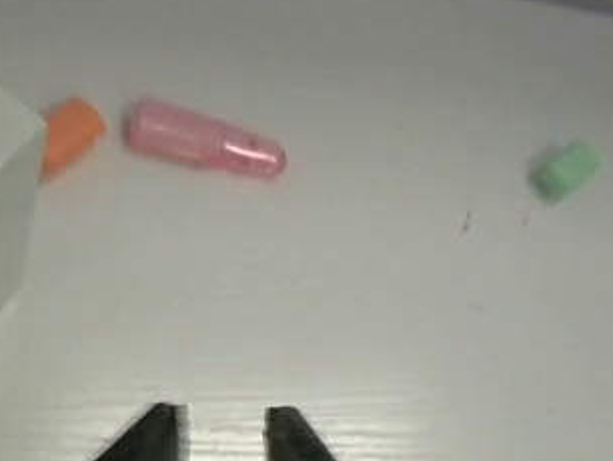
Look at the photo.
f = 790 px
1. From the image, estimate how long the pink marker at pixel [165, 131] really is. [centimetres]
8.7 centimetres
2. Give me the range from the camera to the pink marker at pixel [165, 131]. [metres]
0.399 metres
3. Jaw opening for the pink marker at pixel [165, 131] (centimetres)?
2.6 centimetres
